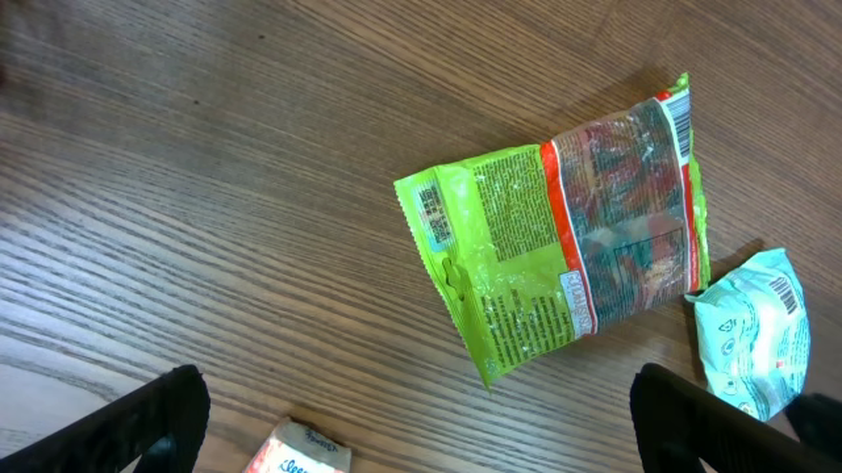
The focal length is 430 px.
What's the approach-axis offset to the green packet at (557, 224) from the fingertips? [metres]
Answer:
Close to 0.154 metres.
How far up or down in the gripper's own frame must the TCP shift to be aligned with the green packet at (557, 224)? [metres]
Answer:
It's 0.029 metres down.
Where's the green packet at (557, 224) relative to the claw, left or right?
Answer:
I'd say right.
